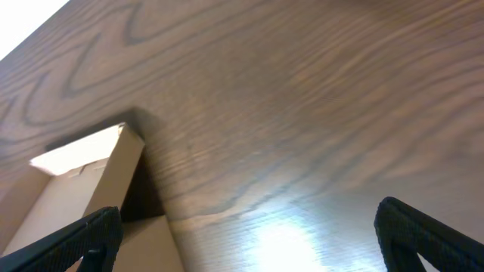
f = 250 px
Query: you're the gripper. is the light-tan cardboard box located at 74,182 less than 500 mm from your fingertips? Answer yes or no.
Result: Yes.
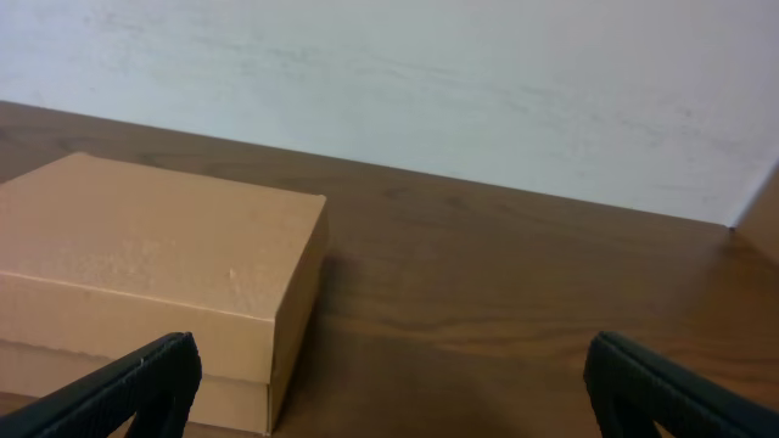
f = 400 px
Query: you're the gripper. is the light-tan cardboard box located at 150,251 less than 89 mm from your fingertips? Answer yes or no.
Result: No.
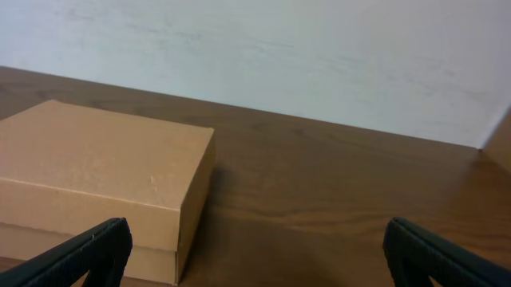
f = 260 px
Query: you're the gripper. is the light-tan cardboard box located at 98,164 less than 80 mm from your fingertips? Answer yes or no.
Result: No.
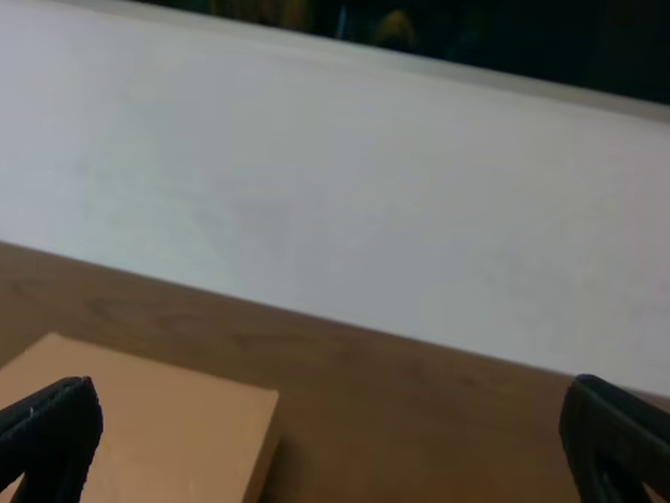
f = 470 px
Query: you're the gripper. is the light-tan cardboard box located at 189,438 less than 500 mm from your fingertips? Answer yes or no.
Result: Yes.
